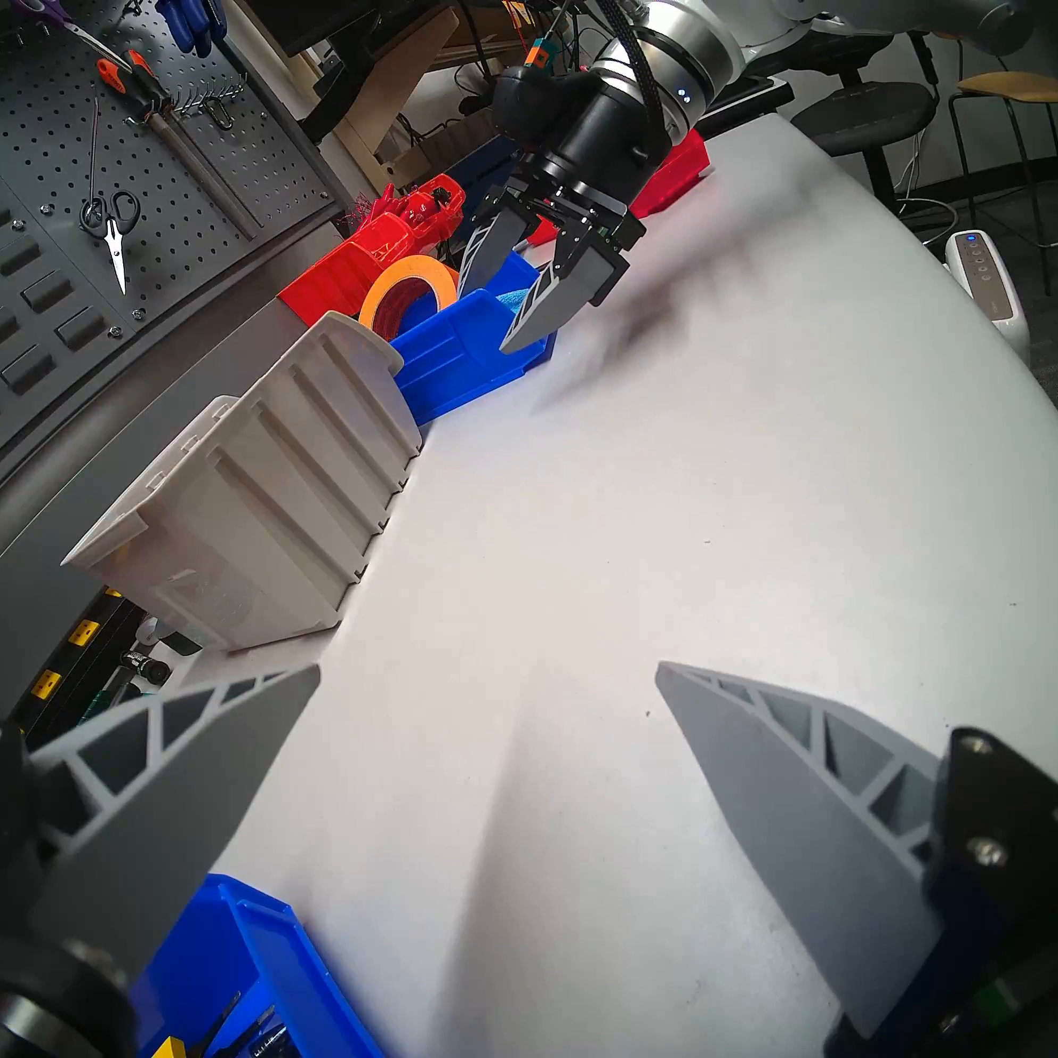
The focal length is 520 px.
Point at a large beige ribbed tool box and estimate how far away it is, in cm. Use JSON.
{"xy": [241, 534], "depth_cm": 26.2}
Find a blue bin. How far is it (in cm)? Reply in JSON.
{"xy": [289, 975], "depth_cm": 12.9}
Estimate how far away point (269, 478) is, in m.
0.284
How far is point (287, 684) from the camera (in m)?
0.096
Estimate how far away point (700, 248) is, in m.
0.393
